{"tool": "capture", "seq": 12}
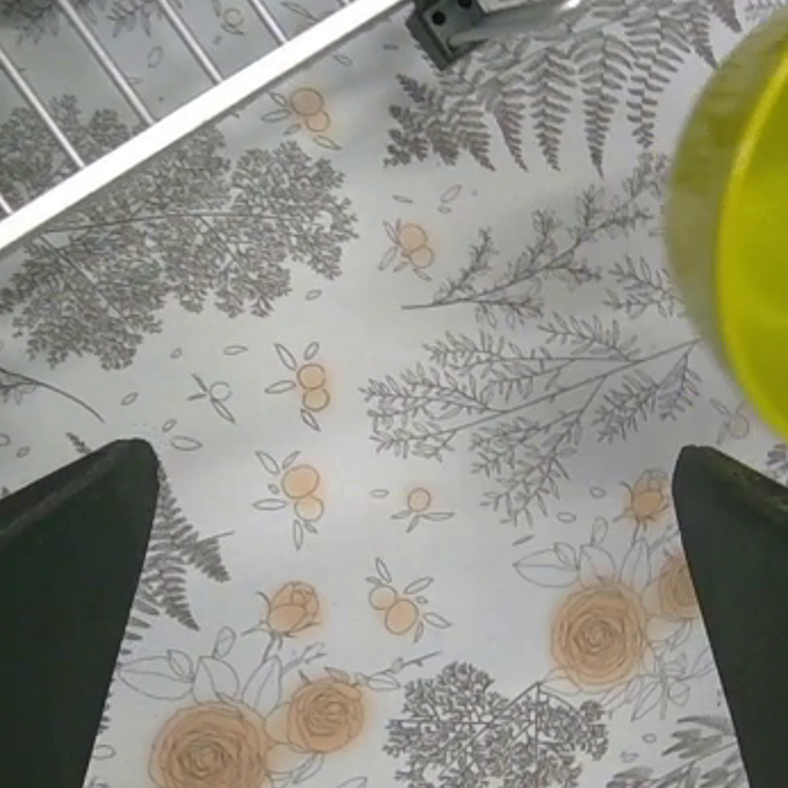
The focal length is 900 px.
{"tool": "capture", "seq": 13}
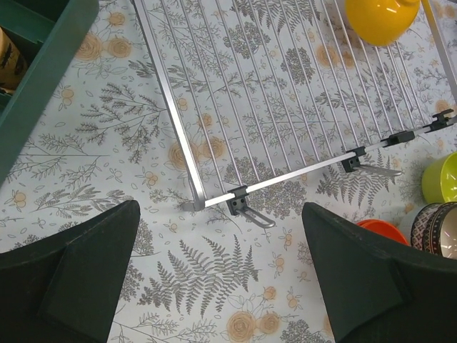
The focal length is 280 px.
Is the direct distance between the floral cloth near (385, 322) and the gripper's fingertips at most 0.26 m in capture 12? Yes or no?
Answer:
Yes.
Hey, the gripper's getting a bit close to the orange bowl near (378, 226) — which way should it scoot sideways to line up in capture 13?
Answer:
Right.
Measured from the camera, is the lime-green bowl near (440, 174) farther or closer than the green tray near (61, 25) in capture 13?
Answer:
Farther.
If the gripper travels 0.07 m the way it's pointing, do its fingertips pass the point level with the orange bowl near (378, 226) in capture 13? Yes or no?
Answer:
No.
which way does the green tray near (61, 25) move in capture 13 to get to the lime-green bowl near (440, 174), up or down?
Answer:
Down.
